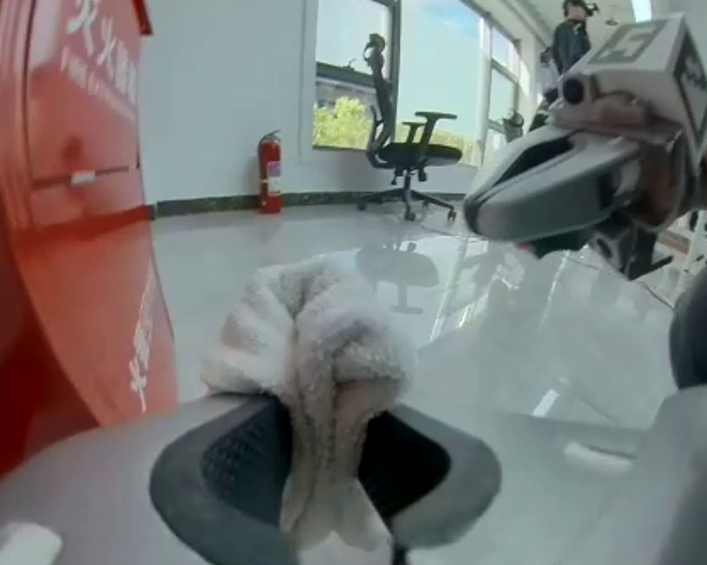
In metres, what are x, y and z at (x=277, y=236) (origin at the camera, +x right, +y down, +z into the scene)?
(-0.317, -0.190, 1.022)

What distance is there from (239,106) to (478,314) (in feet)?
5.124

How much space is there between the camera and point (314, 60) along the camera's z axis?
128.6 centimetres

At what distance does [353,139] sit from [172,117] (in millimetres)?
1442

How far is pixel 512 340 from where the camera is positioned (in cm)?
51.9

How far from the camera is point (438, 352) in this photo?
47.7 cm

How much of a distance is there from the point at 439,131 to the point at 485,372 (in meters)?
2.863

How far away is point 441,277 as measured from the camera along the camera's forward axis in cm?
78.9

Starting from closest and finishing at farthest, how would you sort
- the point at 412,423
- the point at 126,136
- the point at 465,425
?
the point at 412,423, the point at 126,136, the point at 465,425

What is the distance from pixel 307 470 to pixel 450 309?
1.927ft

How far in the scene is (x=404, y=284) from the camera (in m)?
0.723

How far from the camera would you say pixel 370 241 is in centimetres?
105.5

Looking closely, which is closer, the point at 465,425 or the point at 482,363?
the point at 465,425

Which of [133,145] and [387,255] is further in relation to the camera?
[387,255]

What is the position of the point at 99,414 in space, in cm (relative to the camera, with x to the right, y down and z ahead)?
(-12.3, 7.2, 8.5)

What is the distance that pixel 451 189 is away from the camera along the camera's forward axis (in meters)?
2.563

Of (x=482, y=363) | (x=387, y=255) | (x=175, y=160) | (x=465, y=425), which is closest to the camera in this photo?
(x=465, y=425)

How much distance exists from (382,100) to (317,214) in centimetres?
85.2

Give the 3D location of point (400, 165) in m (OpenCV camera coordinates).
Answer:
(0.317, -0.734, 1.529)

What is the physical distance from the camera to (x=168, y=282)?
586 mm

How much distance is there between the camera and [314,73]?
1.329m

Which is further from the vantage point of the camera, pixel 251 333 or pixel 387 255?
pixel 387 255

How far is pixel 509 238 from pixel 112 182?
0.277m
